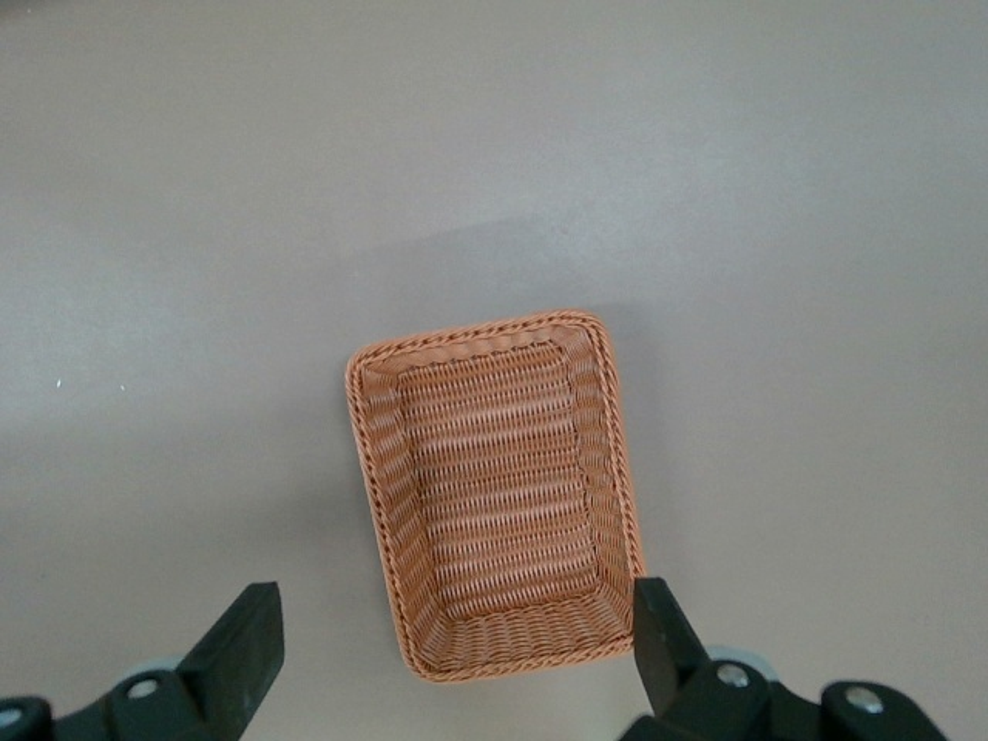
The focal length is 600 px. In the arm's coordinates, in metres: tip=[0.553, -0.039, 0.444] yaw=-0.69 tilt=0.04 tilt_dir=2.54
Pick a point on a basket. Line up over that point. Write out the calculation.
Basket: at (488, 433)
Going straight down, the gripper lands at: (499, 380)
Error right in the picture ≈ -0.011 m
Error up in the picture ≈ -0.053 m
Picture right, in the arm's axes = (cos(yaw), sin(yaw)) = (cos(-0.69), sin(-0.69)) = (0.771, -0.637)
Picture up, in the arm's axes = (-sin(yaw), cos(yaw)) = (0.637, 0.771)
Move = error right × picture right + error up × picture up = -0.011 × (0.771, -0.637) + (-0.053) × (0.637, 0.771) = (-0.042, -0.034) m
Goal = tip + move = (0.553, -0.039) + (-0.042, -0.034) = (0.511, -0.073) m
Distance to move = √((-0.042)² + (-0.034)²) = 0.054 m
Lined up already (within 0.02 m)? 0.054 ≥ 0.02, so no
